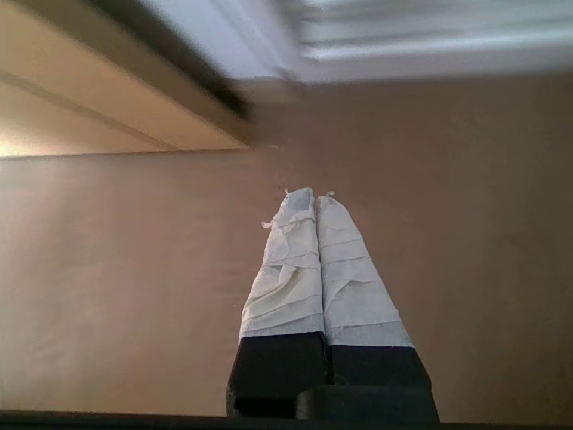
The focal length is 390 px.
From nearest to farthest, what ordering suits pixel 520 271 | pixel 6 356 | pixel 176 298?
1. pixel 520 271
2. pixel 176 298
3. pixel 6 356

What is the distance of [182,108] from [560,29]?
0.518 meters

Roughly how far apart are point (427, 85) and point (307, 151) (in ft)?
0.741

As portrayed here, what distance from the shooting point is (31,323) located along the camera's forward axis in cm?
88.6

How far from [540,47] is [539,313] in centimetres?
37.8

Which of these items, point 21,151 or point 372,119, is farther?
point 21,151

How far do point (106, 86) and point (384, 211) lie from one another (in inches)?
17.58

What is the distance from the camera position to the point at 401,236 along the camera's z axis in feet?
2.078

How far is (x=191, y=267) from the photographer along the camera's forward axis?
750 mm

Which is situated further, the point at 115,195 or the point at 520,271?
the point at 115,195

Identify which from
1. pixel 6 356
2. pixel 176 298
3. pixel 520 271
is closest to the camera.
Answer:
pixel 520 271

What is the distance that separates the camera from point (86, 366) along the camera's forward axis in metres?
0.819

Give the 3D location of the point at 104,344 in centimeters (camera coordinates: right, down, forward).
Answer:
(-39.1, 27.8, 81.0)

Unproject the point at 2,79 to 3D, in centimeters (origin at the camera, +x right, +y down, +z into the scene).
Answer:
(-33.5, -15.9, 44.3)

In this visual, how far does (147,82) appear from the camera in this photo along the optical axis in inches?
17.31

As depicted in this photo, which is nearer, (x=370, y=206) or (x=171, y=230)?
(x=370, y=206)

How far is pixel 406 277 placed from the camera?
0.625 meters

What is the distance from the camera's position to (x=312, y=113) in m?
0.701

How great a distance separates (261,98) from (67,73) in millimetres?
362

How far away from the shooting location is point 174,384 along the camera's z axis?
745mm

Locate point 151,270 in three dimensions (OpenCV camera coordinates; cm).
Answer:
(-27.6, 11.4, 78.4)

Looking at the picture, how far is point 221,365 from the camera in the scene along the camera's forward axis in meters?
0.714

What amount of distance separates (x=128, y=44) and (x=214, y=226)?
0.390 metres
